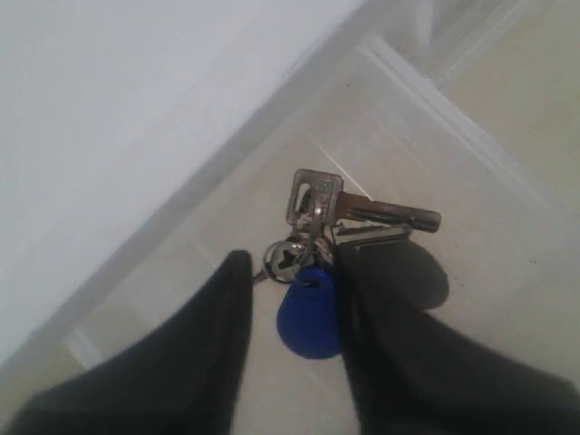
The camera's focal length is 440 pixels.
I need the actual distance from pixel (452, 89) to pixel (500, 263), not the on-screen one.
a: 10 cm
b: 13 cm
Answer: b
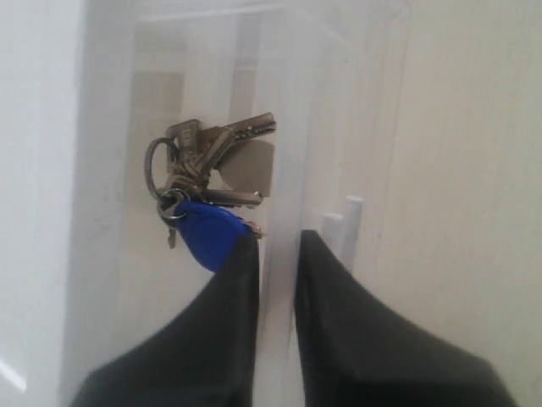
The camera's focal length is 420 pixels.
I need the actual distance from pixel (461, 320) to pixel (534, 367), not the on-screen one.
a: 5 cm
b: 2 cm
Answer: a
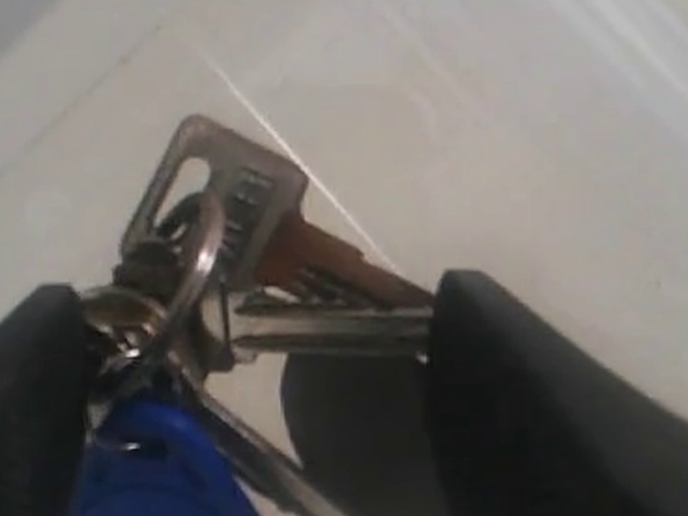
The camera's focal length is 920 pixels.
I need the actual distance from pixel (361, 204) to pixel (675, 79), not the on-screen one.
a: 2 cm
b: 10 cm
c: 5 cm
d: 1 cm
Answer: b
